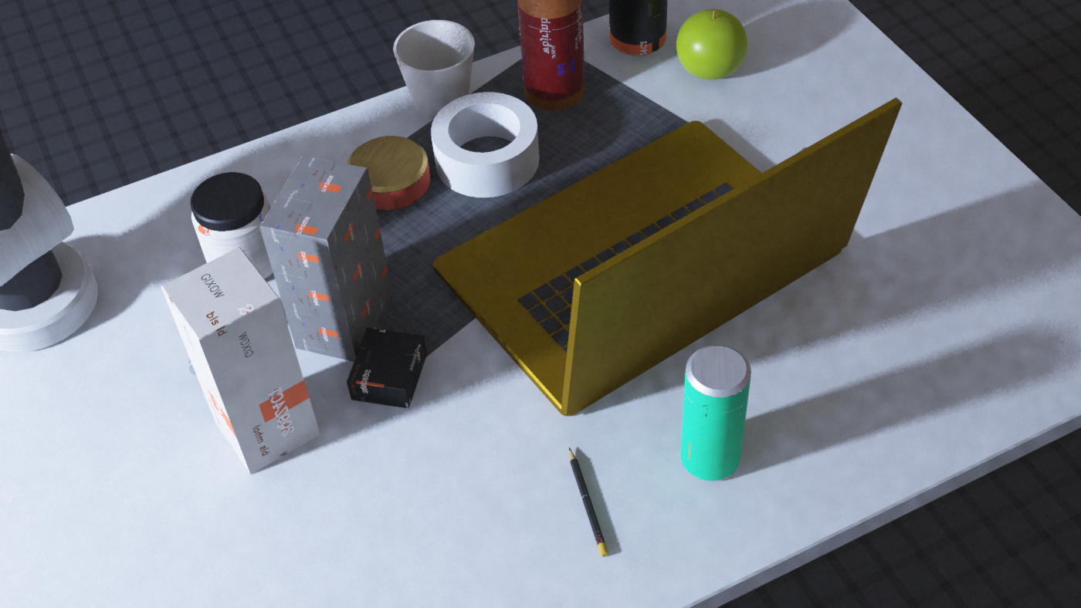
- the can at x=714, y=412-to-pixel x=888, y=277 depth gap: 0.23 m.
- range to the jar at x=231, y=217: 1.28 m.
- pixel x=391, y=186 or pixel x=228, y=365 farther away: Pixel x=391, y=186.
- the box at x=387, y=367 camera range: 1.24 m.
